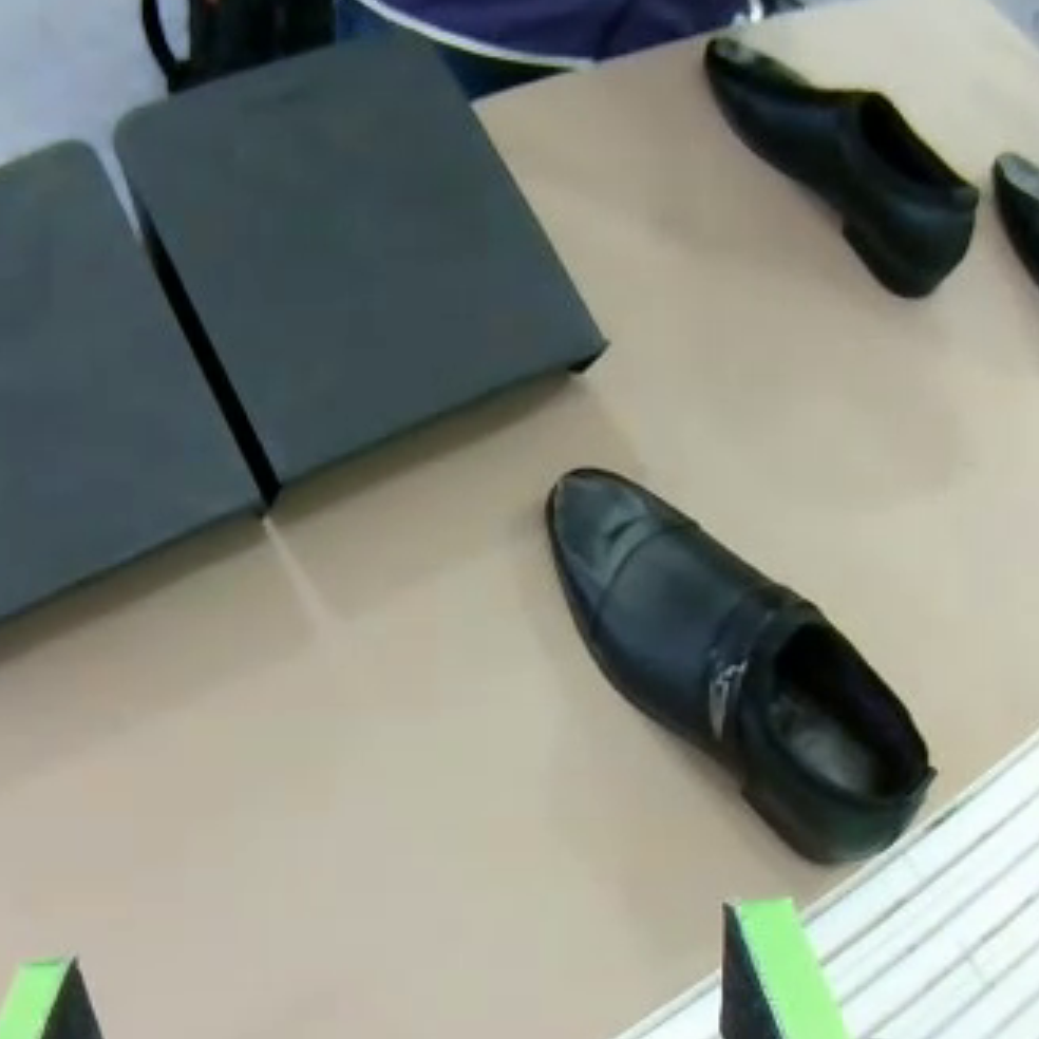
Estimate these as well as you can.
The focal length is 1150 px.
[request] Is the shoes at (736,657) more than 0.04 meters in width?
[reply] Yes
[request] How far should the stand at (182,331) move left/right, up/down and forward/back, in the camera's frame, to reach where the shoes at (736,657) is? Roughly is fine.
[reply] 0.29 meters to the right / 0.19 meters down / 0.07 meters back
